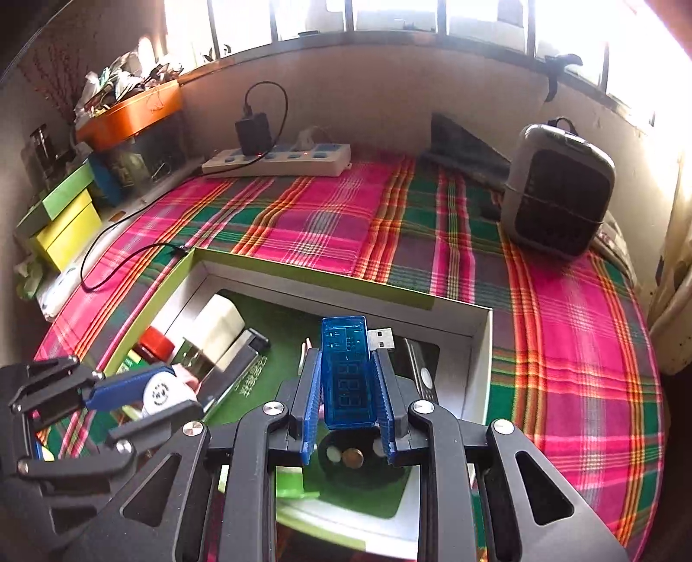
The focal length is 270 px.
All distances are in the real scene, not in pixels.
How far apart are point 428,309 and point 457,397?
0.06m

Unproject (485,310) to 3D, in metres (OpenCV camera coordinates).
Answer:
(0.087, 0.012, 0.147)

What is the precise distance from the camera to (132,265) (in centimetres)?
25.9

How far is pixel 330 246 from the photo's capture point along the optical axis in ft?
0.81

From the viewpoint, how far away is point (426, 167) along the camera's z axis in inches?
14.11

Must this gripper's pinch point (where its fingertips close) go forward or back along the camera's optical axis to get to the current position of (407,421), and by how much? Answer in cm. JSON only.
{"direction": "back", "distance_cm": 5.6}

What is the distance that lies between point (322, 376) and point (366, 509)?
85 millimetres

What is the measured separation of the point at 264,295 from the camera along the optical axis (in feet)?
0.69

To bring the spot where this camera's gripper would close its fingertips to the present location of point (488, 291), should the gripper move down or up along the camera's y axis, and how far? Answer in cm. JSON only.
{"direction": "up", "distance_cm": 3.5}

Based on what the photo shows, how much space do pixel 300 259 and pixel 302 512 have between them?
20.1cm

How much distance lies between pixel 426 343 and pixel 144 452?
0.18 m

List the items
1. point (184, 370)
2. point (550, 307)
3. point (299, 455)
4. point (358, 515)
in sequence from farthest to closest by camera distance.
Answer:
1. point (550, 307)
2. point (184, 370)
3. point (358, 515)
4. point (299, 455)

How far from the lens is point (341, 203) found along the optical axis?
29.6 centimetres

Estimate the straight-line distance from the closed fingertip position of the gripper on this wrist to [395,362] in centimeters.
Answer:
3.0

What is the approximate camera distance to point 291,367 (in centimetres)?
16.9

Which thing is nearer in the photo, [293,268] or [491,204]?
[293,268]

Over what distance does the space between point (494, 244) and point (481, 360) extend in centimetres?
15.6

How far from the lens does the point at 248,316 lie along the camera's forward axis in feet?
0.65

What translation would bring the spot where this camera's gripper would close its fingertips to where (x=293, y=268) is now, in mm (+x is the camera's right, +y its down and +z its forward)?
(-36, -52, 53)

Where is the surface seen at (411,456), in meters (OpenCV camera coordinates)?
(0.020, 0.049, 0.065)

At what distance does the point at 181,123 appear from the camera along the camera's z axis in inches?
16.85

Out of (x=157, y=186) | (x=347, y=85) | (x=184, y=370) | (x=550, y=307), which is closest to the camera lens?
(x=184, y=370)

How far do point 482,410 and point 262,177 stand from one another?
1.308 ft

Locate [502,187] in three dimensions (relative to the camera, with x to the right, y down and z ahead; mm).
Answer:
(220, -143, 302)

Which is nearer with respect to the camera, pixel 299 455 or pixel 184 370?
pixel 299 455

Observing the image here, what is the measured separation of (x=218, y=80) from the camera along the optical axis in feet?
1.18

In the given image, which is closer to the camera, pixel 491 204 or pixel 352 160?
pixel 491 204
